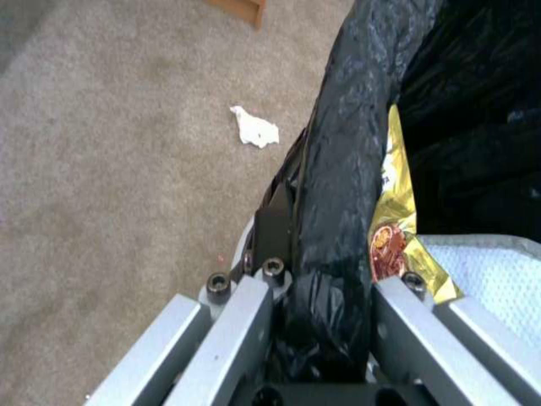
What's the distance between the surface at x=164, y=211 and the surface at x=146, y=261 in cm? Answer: approx. 7.8 cm
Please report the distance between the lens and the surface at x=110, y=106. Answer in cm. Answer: approx. 56.4 cm
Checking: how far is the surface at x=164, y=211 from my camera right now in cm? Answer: approx. 52.2 cm
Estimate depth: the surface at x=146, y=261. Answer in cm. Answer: approx. 48.0 cm
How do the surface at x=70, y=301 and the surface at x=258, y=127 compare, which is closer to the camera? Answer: the surface at x=70, y=301
